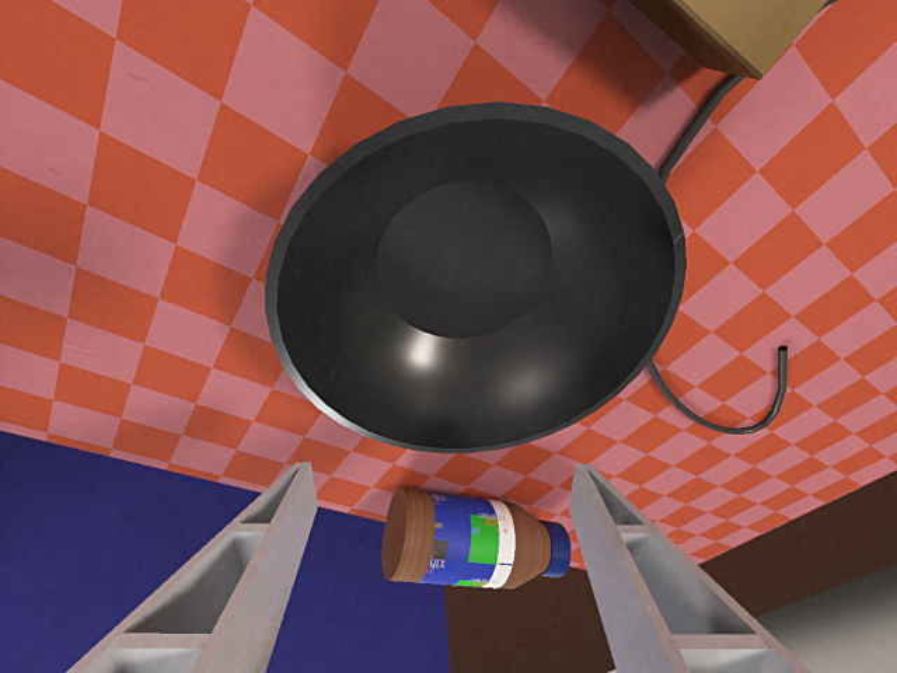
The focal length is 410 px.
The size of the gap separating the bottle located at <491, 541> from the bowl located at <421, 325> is 73 millimetres.
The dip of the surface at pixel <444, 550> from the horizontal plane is 47 deg.
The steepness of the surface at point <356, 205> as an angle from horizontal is 48 deg.
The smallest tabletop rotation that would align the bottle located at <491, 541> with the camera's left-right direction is 22 deg.
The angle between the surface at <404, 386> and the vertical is 35 deg.
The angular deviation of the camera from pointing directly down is 39 deg.
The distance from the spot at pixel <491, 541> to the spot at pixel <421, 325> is 129 millimetres.
